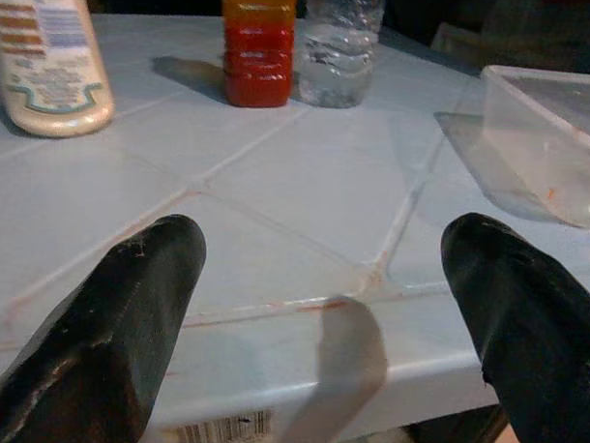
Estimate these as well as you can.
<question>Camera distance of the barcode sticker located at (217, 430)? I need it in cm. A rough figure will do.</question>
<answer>Roughly 11 centimetres from the viewpoint.</answer>
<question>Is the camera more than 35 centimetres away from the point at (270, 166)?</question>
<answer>No.</answer>
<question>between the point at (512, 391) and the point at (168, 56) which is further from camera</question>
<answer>The point at (168, 56) is further.</answer>
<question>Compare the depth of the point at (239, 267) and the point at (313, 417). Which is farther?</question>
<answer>The point at (239, 267) sits farther back.</answer>
